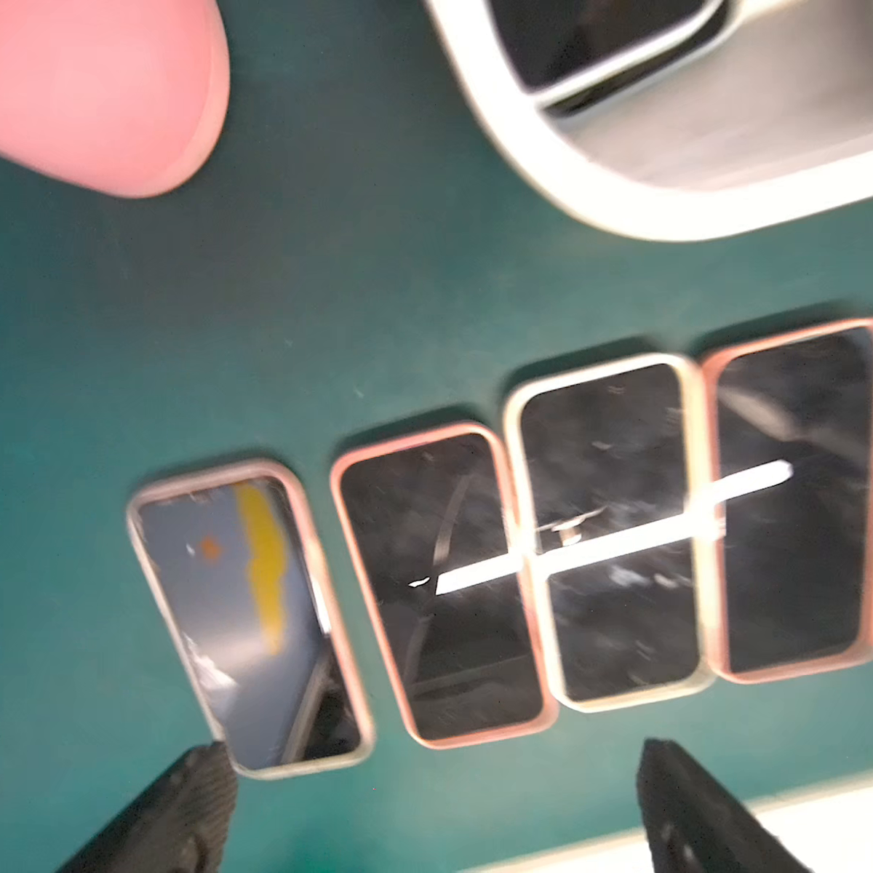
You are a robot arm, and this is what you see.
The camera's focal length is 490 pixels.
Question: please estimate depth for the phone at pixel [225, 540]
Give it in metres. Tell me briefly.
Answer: Measured from the camera, the phone at pixel [225, 540] is 0.228m away.

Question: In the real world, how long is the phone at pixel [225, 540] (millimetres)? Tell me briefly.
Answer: Lengthwise, the phone at pixel [225, 540] comes in at around 164mm.

